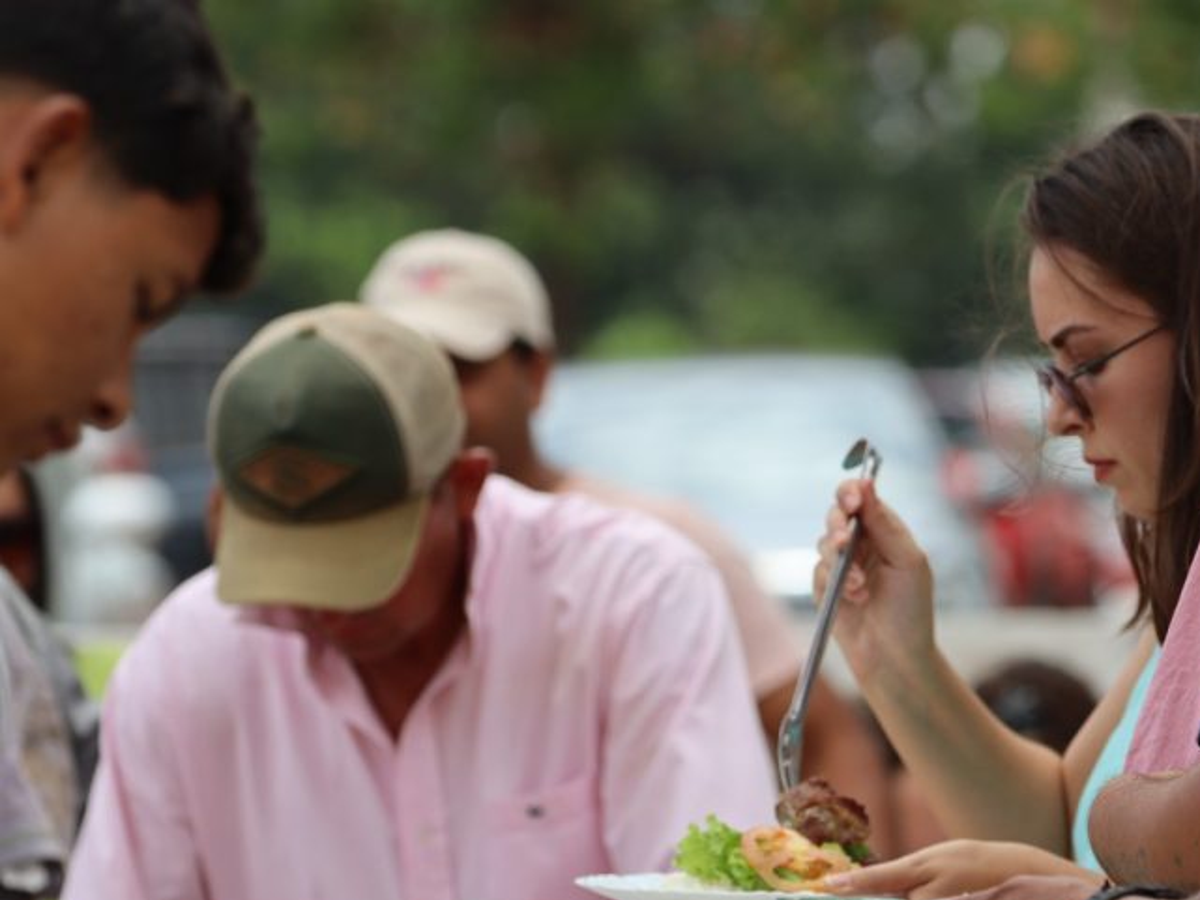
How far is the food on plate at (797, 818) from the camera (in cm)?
662.5
